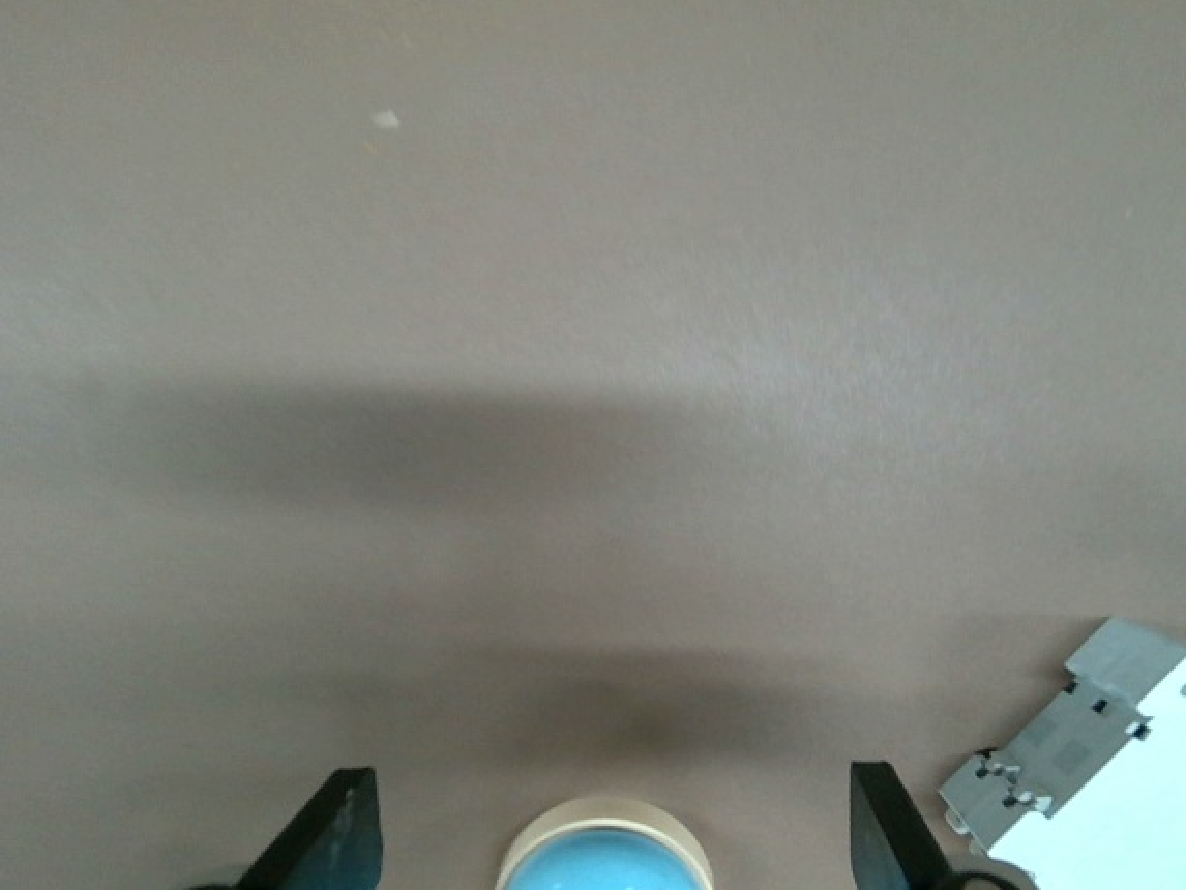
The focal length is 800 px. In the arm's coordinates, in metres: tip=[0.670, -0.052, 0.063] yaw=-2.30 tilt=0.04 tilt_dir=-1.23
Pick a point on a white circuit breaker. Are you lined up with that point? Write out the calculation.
White circuit breaker: at (1129, 793)
Where the gripper would land: (621, 683)
Offset right in the picture ≈ 0.126 m
Offset up in the picture ≈ -0.019 m
Picture right, in the arm's axes = (cos(yaw), sin(yaw)) = (cos(-2.30), sin(-2.30)) = (-0.666, -0.746)
Picture up, in the arm's axes = (-sin(yaw), cos(yaw)) = (0.746, -0.666)
Move = offset right * picture right + offset up * picture up = 0.126 * (-0.666, -0.746) + (-0.019) * (0.746, -0.666) = (-0.098, -0.081) m
New position = tip + move = (0.670, -0.052) + (-0.098, -0.081) = (0.572, -0.133) m
Distance to move = sqrt((-0.098)^2 + (-0.081)^2) = 0.127 m
Lined up (within 0.02 m)? 0.127 >= 0.02, so no
